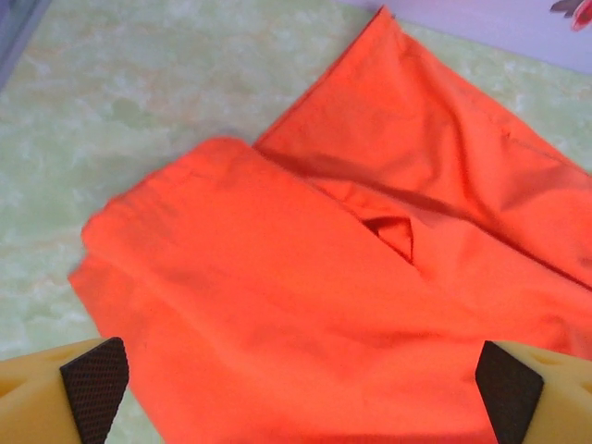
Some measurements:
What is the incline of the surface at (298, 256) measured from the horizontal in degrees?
Around 11 degrees
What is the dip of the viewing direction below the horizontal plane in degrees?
Around 72 degrees
